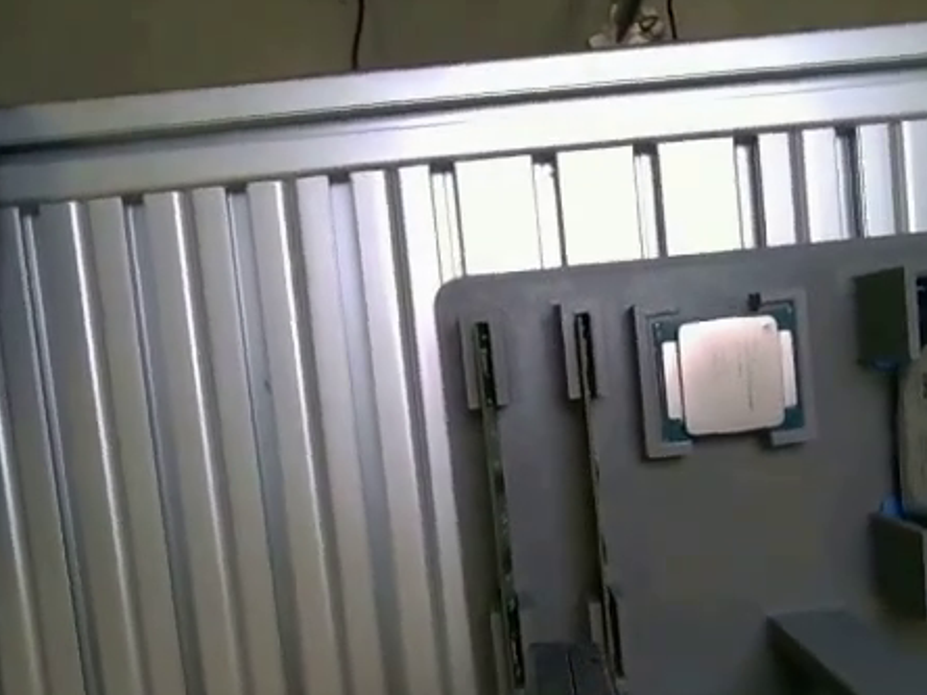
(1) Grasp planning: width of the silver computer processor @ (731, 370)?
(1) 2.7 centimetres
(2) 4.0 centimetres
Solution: 2
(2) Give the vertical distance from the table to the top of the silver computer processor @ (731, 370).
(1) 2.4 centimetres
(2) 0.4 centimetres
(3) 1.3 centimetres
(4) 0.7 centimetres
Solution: 1
